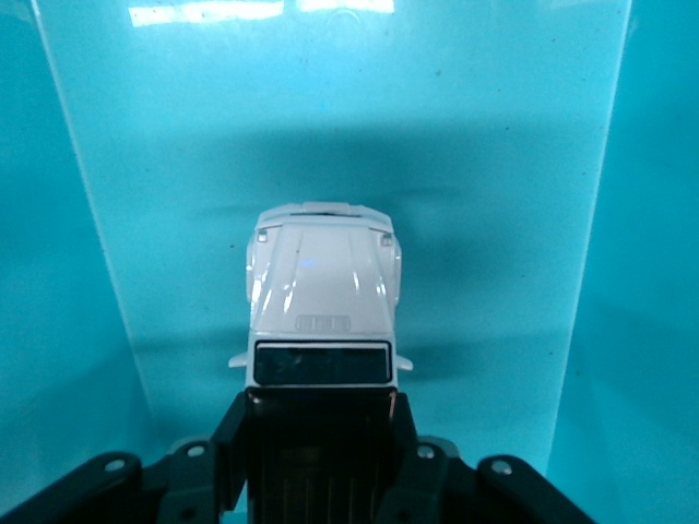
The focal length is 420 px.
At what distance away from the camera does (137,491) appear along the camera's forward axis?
106mm

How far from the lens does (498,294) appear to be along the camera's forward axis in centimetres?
20.2

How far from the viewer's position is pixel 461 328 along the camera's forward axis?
0.208 metres

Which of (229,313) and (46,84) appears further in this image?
(229,313)

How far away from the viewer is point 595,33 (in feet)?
0.525

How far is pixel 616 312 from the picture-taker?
179 millimetres

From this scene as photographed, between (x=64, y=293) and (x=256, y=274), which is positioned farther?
(x=64, y=293)

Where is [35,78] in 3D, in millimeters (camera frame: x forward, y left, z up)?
(148, 112, 66)

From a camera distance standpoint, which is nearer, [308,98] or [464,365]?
[308,98]

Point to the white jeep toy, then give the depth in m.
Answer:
[322,300], 0.131 m

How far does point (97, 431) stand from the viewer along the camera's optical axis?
173 millimetres

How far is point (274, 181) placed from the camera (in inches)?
6.92

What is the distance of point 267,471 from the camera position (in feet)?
0.405

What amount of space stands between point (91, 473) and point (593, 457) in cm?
21.1

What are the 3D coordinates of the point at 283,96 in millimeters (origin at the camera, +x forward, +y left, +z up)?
(163, 27, 65)

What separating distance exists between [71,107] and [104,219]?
4.5cm

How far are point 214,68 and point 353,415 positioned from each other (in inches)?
5.26
